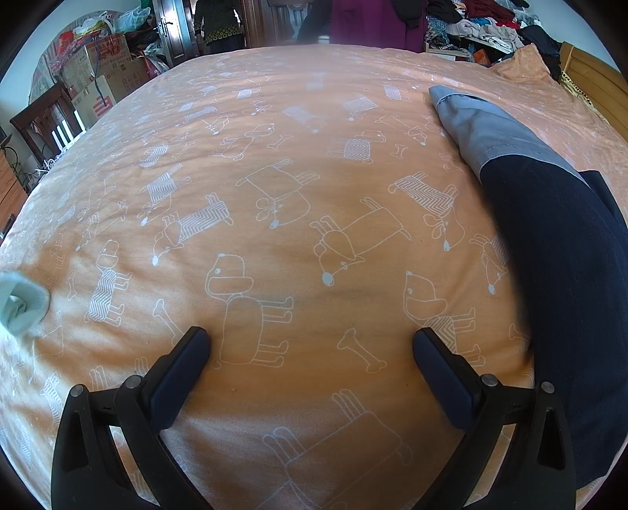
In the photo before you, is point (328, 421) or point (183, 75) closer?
point (328, 421)

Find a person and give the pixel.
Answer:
(216, 23)

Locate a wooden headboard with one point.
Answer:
(592,74)

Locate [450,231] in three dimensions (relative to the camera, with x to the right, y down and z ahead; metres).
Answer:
(0.079, -0.017, 0.122)

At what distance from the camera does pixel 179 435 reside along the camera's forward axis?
2.67 inches

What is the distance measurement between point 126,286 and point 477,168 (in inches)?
9.77

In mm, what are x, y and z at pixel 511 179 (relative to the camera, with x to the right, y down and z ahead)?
(130, -54, 110)

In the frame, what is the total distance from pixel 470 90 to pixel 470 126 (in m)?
0.311

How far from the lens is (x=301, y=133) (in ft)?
0.597

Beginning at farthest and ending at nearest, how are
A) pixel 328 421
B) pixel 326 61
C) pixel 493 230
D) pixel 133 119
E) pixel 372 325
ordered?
pixel 326 61, pixel 133 119, pixel 493 230, pixel 372 325, pixel 328 421

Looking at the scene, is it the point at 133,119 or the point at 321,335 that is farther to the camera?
the point at 133,119

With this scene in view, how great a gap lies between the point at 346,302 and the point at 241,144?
0.155m

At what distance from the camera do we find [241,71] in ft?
1.239

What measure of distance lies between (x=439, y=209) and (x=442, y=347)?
90 millimetres

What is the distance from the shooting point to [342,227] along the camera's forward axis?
0.122 m

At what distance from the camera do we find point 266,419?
0.243 ft

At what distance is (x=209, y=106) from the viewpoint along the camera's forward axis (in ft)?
0.816

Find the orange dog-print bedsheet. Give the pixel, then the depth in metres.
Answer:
[298,188], 0.141 metres

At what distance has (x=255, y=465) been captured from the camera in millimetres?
64

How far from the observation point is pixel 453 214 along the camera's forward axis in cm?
13.0
